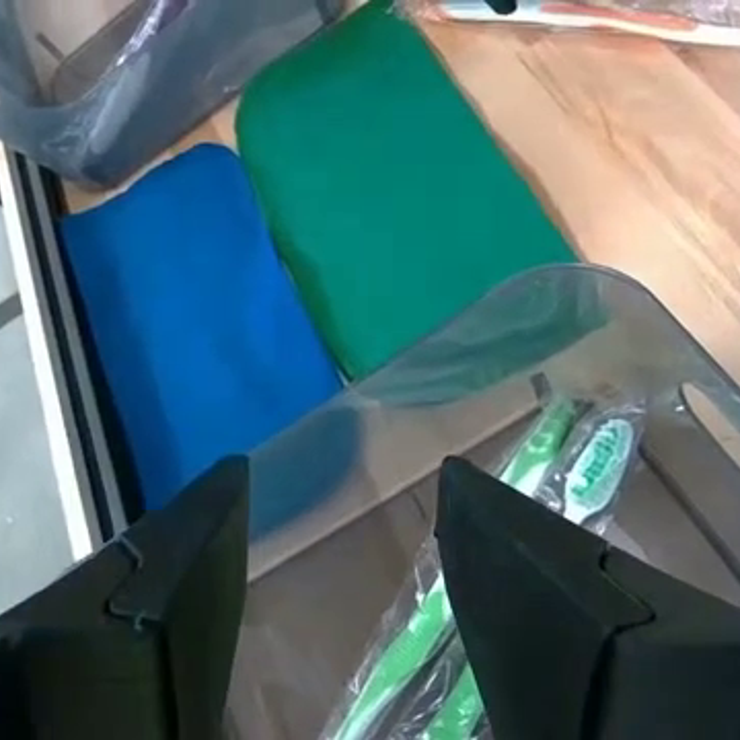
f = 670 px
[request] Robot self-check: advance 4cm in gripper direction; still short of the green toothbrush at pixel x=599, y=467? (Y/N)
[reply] Y
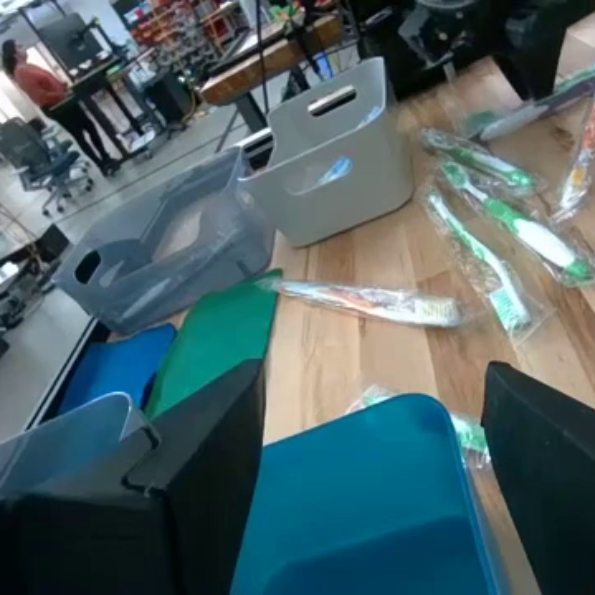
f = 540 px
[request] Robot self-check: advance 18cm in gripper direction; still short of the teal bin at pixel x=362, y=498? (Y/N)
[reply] N
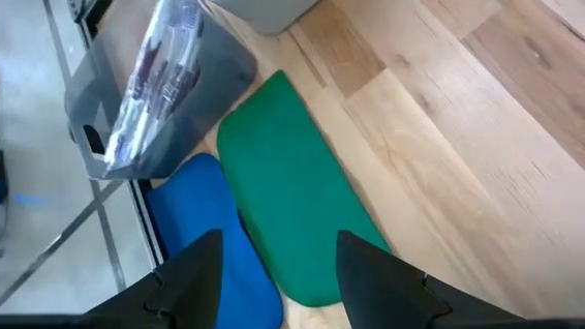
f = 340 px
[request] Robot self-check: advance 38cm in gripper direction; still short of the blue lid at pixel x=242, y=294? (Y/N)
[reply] N
